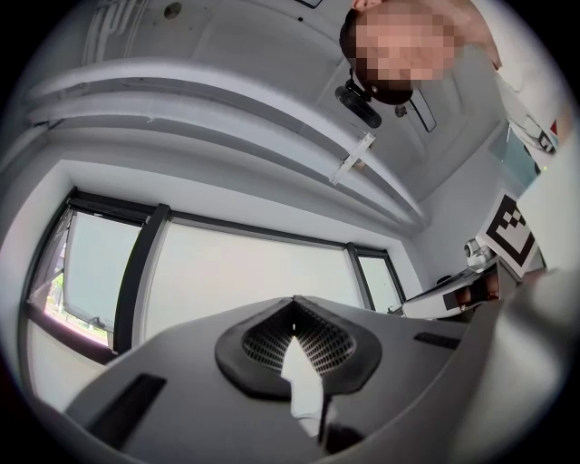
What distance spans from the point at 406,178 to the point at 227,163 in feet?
11.50

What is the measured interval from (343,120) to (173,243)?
2.35 metres

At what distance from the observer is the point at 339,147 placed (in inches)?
72.71

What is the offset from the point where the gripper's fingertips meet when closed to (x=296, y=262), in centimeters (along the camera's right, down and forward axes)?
(3.3, 18.9, 94.8)

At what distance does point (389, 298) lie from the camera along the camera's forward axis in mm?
1340

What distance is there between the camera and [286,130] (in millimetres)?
671

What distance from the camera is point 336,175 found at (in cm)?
91.8

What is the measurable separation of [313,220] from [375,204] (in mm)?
807

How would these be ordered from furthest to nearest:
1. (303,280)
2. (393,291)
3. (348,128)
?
(393,291)
(303,280)
(348,128)

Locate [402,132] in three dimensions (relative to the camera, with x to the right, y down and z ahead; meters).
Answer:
(1.936, -1.726, 1.671)

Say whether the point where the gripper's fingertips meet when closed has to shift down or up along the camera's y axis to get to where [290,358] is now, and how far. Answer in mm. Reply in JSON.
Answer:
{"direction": "down", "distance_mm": 685}

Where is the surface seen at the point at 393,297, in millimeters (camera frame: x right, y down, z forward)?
(1294, 840, 1397)

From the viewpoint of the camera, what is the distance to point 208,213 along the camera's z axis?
80.4 cm

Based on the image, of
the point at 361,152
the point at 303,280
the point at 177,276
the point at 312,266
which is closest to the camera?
the point at 177,276

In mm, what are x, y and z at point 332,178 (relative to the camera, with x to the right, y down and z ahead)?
(297, -393, 942)

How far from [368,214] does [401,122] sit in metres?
1.84

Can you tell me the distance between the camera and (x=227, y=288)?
707mm

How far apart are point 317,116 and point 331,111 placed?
4.557 feet

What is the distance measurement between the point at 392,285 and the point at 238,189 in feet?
6.85

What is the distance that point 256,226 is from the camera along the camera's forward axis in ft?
3.23

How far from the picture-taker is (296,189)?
1.00 metres

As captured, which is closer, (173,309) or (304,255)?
(173,309)

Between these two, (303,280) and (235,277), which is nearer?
(235,277)

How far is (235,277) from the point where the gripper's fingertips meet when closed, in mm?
774

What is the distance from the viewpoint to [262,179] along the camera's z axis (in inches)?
33.97

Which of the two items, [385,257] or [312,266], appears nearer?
[312,266]

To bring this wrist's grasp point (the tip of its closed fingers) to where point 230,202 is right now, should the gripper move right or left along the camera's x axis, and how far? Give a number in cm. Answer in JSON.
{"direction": "left", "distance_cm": 36.5}
